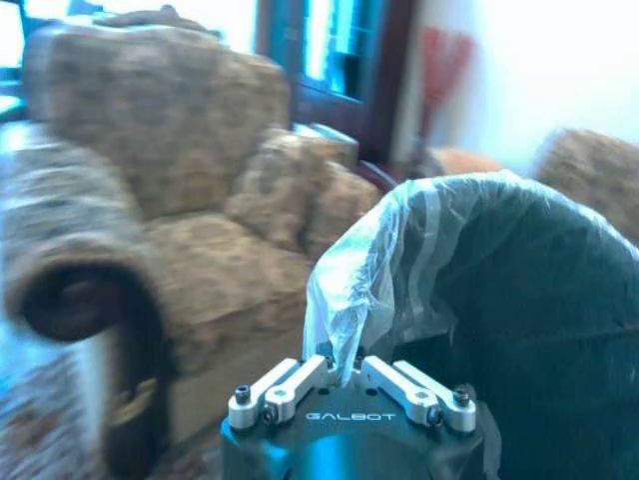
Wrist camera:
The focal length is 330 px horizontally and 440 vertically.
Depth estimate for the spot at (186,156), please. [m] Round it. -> 1.3
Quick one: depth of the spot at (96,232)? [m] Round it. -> 0.7
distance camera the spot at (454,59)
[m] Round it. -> 2.3
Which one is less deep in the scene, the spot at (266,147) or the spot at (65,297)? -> spot at (65,297)
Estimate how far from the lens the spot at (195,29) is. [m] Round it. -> 1.3
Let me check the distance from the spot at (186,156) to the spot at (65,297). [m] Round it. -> 0.7
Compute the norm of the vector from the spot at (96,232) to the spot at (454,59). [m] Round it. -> 2.3
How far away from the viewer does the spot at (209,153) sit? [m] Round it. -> 1.4
